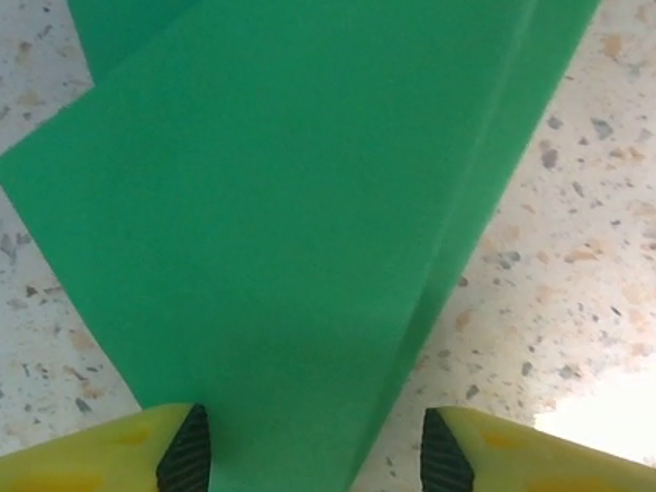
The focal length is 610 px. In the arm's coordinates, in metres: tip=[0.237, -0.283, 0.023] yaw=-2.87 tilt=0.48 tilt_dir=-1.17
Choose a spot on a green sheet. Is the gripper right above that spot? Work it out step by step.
Green sheet: pixel (260, 208)
Spot straight below the gripper: (318, 412)
Offset right in the picture ≈ -0.010 m
Offset up in the picture ≈ 0.035 m
Picture right, in the arm's axes = (cos(yaw), sin(yaw)) = (cos(-2.87), sin(-2.87)) = (-0.963, -0.268)
Picture up, in the arm's axes = (-sin(yaw), cos(yaw)) = (0.268, -0.963)
Move = offset right × picture right + offset up × picture up = -0.010 × (-0.963, -0.268) + 0.035 × (0.268, -0.963) = (0.019, -0.031) m
Goal = tip + move = (0.237, -0.283) + (0.019, -0.031) = (0.256, -0.314) m
Distance to move = √(0.019² + (-0.031)²) = 0.036 m
Lined up (within 0.02 m)? 0.036 ≥ 0.02, so no
